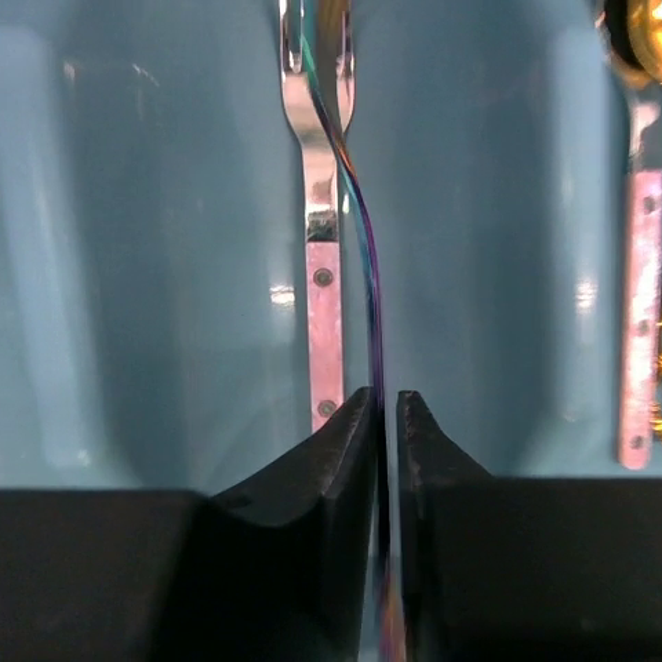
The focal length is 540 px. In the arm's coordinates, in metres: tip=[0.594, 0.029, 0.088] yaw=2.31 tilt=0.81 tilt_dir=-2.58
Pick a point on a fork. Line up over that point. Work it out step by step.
Fork: at (319, 162)
Going straight down, the gripper lands at: (368, 375)
Offset right in the image: about -0.018 m
Offset up in the image: about 0.073 m
Image right, in the arm's axes = (cos(yaw), sin(yaw)) = (cos(2.31), sin(2.31)) = (-0.674, 0.739)
Image up, in the arm's axes = (-sin(yaw), cos(yaw)) = (-0.739, -0.674)
Move = offset right * image right + offset up * image up = -0.018 * (-0.674, 0.739) + 0.073 * (-0.739, -0.674) = (-0.042, -0.063) m
Goal = tip + move = (0.594, 0.029) + (-0.042, -0.063) = (0.552, -0.034) m
Distance to move = sqrt((-0.042)^2 + (-0.063)^2) = 0.076 m
Lined up before the move (within 0.02 m)? 0.076 >= 0.02, so no
